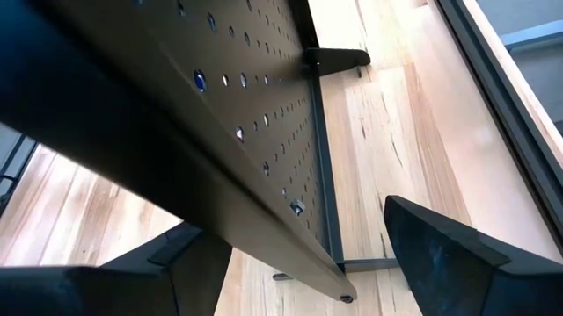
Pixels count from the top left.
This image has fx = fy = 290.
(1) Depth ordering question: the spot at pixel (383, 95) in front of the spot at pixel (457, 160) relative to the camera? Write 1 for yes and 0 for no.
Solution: 0
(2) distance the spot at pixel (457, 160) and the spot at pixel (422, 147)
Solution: around 0.035 metres
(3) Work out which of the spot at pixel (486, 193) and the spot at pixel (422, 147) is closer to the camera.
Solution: the spot at pixel (486, 193)
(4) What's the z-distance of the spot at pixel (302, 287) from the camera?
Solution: around 0.270 metres
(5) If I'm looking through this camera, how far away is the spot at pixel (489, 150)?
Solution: around 0.279 metres
